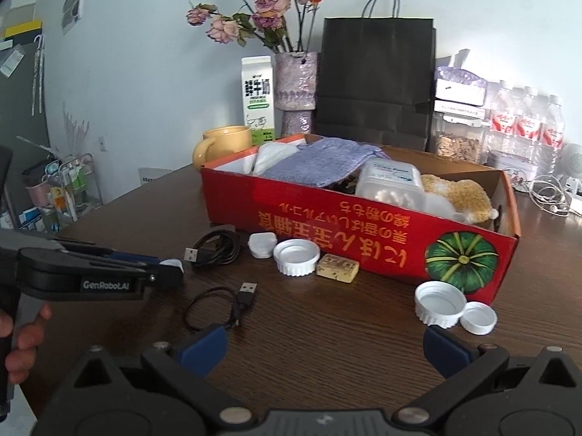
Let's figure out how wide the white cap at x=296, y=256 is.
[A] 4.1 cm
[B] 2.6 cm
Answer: A
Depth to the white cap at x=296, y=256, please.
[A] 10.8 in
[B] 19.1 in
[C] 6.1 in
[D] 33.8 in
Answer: A
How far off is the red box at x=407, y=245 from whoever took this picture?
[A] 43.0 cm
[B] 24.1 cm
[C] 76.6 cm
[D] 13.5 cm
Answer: B
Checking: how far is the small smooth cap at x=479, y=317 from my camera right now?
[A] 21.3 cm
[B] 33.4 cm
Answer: A
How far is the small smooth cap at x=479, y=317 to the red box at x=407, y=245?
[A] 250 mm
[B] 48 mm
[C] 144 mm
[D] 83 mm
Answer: D
